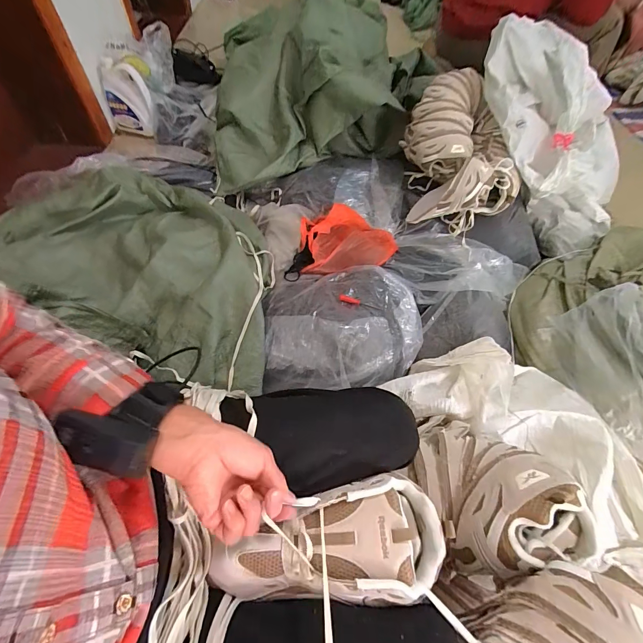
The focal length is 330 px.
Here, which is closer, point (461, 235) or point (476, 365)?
point (476, 365)

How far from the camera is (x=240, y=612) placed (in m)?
0.33

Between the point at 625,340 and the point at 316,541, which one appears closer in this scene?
the point at 316,541

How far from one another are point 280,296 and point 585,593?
667mm

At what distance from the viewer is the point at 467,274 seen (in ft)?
2.83

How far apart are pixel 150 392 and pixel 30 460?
11.1 centimetres

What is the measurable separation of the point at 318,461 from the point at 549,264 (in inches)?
37.87

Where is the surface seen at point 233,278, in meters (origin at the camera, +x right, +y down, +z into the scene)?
(-0.199, -0.096, 0.754)

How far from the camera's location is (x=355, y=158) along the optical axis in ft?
3.67

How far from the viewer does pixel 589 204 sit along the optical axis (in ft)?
3.49

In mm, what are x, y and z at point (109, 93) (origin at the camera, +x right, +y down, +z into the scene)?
(-785, -843, 1236)

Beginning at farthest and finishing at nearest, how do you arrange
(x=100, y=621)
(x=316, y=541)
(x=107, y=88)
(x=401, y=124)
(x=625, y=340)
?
(x=107, y=88) > (x=401, y=124) > (x=625, y=340) > (x=316, y=541) > (x=100, y=621)

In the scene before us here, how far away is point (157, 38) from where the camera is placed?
1218 mm

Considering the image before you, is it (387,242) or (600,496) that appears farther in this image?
(387,242)

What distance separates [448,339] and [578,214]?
65.1 centimetres

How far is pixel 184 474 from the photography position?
0.27 m

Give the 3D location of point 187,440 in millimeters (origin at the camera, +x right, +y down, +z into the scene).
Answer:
(-109, 97, 271)

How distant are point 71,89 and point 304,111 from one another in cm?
84.4

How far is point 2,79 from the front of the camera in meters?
1.10

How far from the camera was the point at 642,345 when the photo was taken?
2.355 feet

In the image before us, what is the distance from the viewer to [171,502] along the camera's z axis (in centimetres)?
34.2

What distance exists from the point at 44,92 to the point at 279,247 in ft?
3.43

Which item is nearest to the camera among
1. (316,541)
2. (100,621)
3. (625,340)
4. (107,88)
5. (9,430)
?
(9,430)
